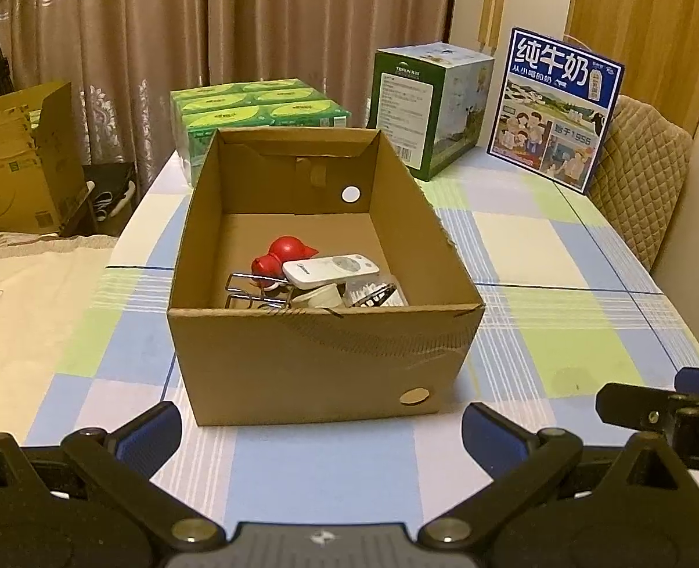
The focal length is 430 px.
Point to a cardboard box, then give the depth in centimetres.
[328, 361], 29.5 centimetres
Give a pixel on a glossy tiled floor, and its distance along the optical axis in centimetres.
Not visible.
